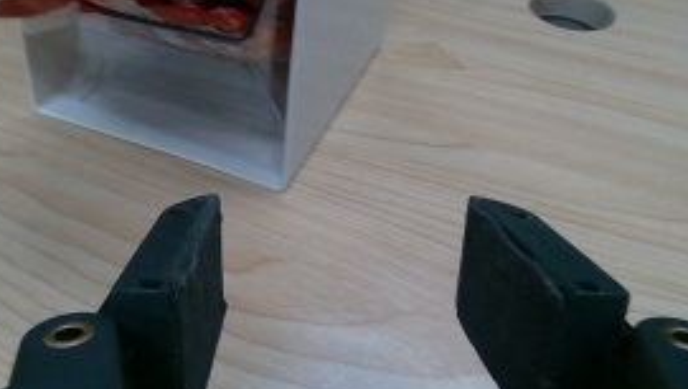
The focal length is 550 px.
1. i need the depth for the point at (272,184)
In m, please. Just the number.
0.233
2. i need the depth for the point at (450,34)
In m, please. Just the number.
0.328
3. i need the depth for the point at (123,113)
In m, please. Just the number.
0.261
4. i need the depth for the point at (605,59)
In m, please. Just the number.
0.316
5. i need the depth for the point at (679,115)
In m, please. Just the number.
0.284
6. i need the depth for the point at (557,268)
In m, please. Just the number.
0.081
